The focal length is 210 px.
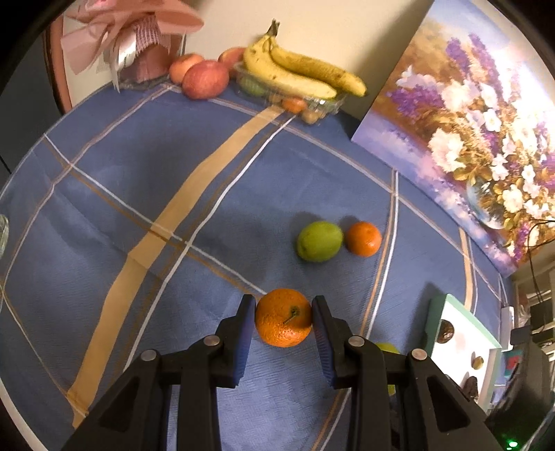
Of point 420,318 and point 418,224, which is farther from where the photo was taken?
point 418,224

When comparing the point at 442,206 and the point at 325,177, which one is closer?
the point at 325,177

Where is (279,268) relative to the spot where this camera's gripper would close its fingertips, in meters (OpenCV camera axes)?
(-0.001, -0.012, 0.068)

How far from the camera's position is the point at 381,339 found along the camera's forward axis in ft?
0.646

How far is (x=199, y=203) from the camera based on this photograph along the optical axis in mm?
201

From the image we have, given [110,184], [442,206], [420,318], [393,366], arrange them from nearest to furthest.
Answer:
[393,366] < [110,184] < [420,318] < [442,206]

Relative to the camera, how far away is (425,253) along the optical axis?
259mm

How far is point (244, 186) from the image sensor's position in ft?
0.725

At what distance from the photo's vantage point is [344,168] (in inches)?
10.88

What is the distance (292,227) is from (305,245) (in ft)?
0.115

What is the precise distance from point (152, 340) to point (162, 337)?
1.0 cm

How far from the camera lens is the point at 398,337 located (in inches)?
7.97

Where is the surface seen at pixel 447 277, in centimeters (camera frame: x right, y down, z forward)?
(26.0, 5.2, 25.5)

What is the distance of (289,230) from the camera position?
21.5 centimetres

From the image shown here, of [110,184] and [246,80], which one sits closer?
[110,184]

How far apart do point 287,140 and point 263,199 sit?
111 millimetres

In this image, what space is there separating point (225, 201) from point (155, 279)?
4.06 inches

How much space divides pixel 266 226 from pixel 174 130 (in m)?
0.186

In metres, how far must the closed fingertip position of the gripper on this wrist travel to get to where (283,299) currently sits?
0.015

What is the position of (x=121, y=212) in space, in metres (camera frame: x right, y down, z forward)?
(-0.164, -0.033, 0.174)

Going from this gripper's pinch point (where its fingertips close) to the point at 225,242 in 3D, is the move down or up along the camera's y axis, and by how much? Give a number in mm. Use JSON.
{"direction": "up", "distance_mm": 36}

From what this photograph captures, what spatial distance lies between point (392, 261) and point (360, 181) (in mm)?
119

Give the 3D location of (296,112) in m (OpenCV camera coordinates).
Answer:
(0.026, -0.213, 0.298)

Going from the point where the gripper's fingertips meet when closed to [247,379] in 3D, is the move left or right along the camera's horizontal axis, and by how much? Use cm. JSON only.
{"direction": "left", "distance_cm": 2.7}

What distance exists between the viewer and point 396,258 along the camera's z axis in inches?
9.47

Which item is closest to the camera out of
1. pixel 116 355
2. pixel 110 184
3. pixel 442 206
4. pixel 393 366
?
pixel 393 366

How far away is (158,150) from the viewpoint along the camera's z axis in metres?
0.214
